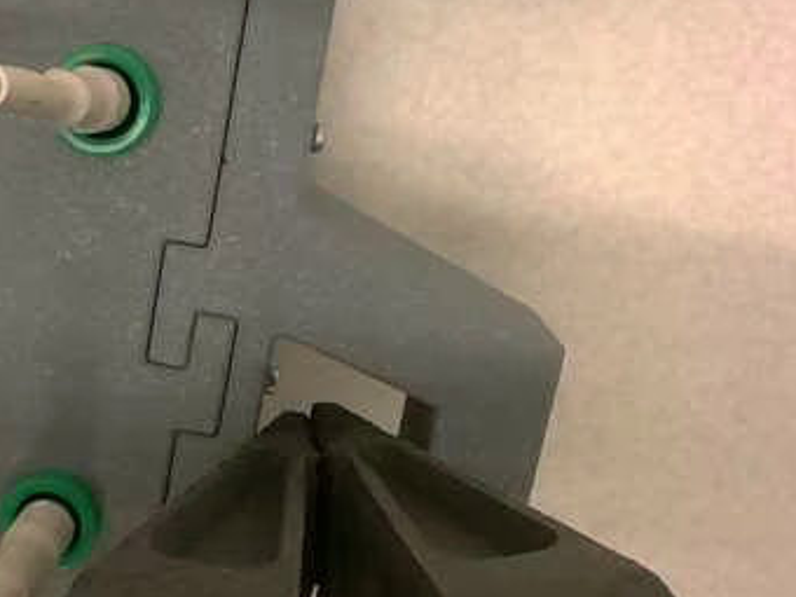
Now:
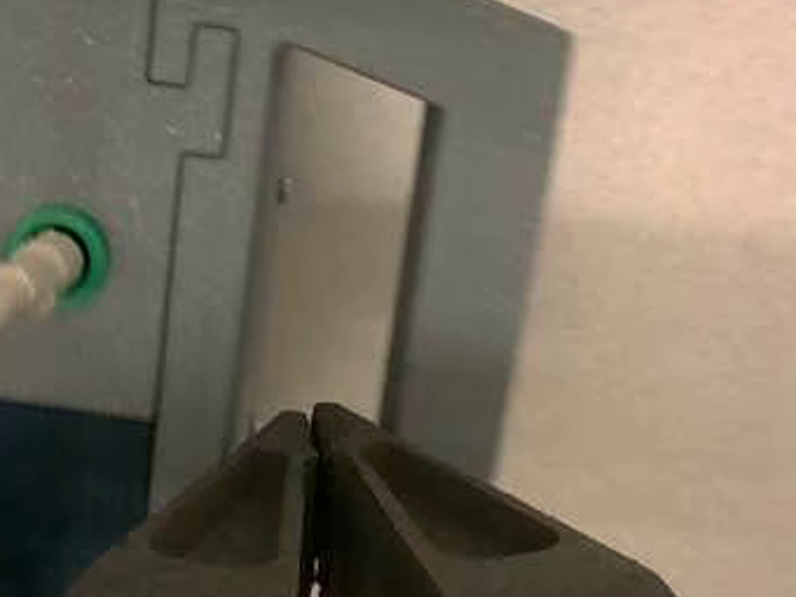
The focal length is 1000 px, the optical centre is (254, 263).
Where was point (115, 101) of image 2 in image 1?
[113, 378]
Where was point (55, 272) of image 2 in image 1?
[45, 552]
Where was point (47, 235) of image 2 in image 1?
[39, 509]
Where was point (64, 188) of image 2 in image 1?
[57, 453]
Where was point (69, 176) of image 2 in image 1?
[62, 442]
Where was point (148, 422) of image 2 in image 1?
out of view
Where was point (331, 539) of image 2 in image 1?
on the gripper
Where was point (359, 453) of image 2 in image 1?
on the gripper
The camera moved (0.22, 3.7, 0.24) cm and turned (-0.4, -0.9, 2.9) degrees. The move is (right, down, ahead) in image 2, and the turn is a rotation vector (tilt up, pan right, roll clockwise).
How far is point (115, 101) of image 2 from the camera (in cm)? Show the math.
Match in image 1: (113, 378)
Lens distortion: small
With the camera's turn undone = (113, 378) rotated by (0.4, 0.9, -2.9) degrees = (135, 377)
Shift in y = 377 - 101 = 276 px
Pixels from centre = 377 - 263 = 114 px
Depth = (focal length * move down - pixels from centre * move ahead) / shift = (1000 * 3.7 - 114 * 0.24) / 276 = (3700 - 27.36) / 276 = 3672.64 / 276 = 13.3 cm
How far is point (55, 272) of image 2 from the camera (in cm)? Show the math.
Match in image 1: (45, 552)
Lens distortion: small
With the camera's turn undone = (45, 552) rotated by (0.4, 0.9, -2.9) degrees = (76, 553)
Shift in y = 553 - 272 = 281 px
Pixels from centre = 553 - 263 = 290 px
Depth = (focal length * move down - pixels from centre * move ahead) / shift = (1000 * 3.7 - 290 * 0.24) / 281 = (3700 - 69.6) / 281 = 3630.4 / 281 = 12.9 cm
